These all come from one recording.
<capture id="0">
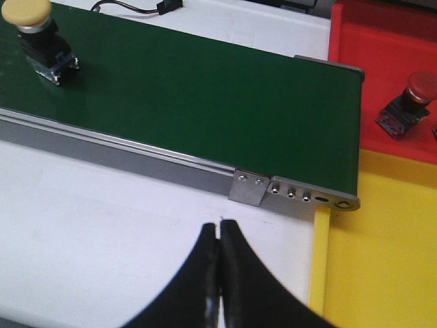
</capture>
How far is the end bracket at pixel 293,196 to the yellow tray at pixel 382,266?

0.124 m

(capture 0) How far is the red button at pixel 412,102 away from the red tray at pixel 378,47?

0.158 m

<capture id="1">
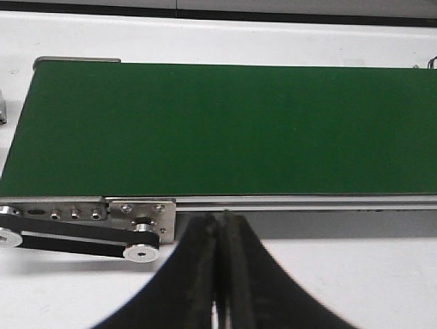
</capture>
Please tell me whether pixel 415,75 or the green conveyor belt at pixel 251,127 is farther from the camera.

Pixel 415,75

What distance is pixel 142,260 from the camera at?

0.333 m

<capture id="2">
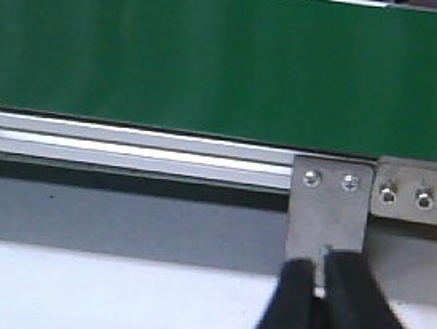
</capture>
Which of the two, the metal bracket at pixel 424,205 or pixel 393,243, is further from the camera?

Pixel 393,243

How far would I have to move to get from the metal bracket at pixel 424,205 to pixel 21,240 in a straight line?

0.183 m

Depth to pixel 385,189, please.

0.309 m

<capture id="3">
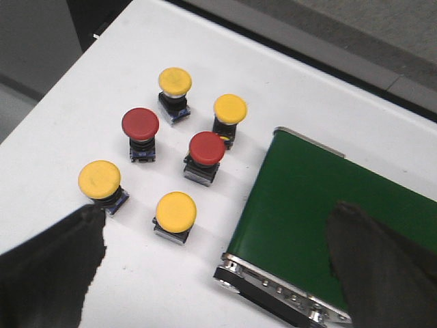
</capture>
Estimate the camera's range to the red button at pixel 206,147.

0.349 m

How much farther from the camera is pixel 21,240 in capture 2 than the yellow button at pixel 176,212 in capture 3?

0.061 m

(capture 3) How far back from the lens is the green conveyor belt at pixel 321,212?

0.342 m

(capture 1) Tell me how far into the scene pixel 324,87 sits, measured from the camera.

0.399 m

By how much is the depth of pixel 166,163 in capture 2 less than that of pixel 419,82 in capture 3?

0.142 m

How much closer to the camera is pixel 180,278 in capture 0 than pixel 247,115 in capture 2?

0.257 m

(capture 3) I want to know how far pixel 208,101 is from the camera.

0.462 m

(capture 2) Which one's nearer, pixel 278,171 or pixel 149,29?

Pixel 278,171

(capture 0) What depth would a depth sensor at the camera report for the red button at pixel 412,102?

0.365 m

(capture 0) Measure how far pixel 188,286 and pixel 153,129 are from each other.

0.253 m

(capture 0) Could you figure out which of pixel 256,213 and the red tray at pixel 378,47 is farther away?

The red tray at pixel 378,47

